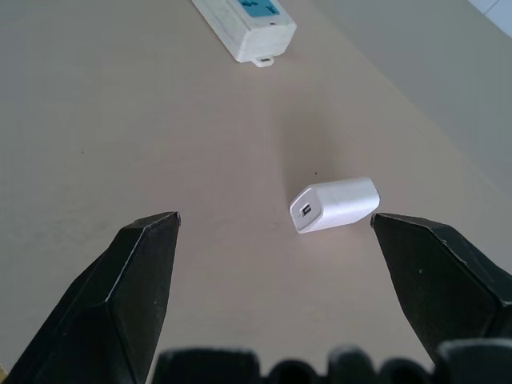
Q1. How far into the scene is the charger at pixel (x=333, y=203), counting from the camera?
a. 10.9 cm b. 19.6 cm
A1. b. 19.6 cm

